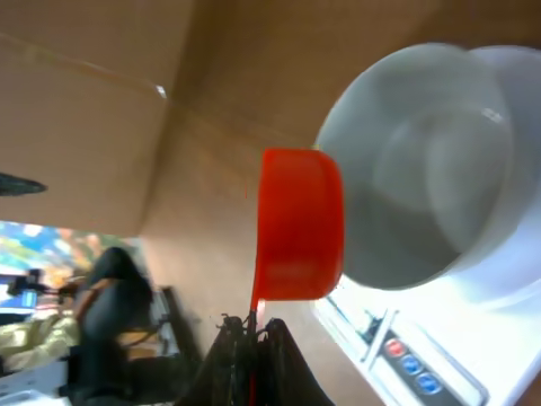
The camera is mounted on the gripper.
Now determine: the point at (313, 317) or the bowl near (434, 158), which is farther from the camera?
The point at (313, 317), I'd say.
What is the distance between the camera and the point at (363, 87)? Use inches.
Somewhere near 8.2 in.
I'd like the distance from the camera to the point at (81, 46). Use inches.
Looks like 31.3 in.
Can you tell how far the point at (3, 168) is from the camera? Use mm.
Around 817 mm.
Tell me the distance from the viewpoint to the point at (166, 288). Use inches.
27.3 in, roughly.
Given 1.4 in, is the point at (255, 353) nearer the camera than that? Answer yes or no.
no
